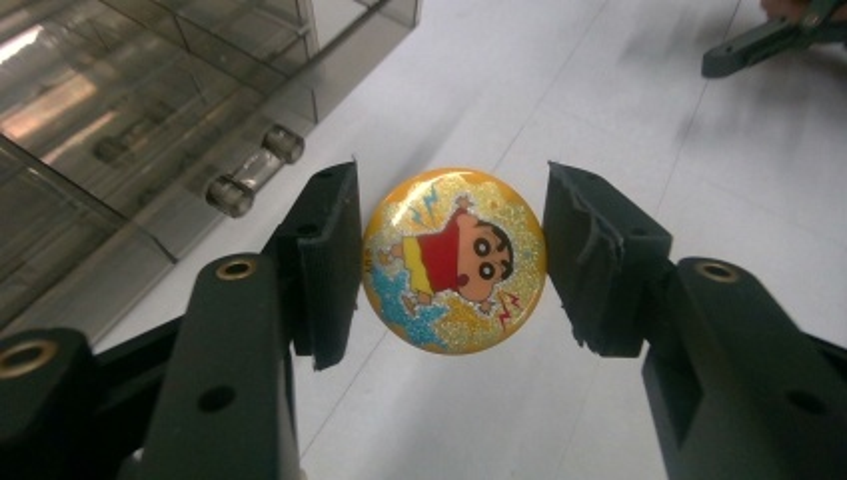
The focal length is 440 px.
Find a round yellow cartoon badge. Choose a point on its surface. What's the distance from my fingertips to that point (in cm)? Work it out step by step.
Where the fingertips would meet: at (442, 221), depth ≈ 10.8 cm
Round yellow cartoon badge: at (454, 261), depth ≈ 9.0 cm
Forward = object depth - fingertip depth = 9.0 - 10.8 = -1.8 cm
Right of the fingertips ≈ 0.2 cm
Down from the fingertips ≈ 0.9 cm
Straight-line distance = √(forward² + right² + down²) = √((-1.8)² + 0.2² + 0.9²) = 2.0 cm
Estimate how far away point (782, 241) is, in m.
0.247
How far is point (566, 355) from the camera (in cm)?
20.3
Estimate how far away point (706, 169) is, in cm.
26.9
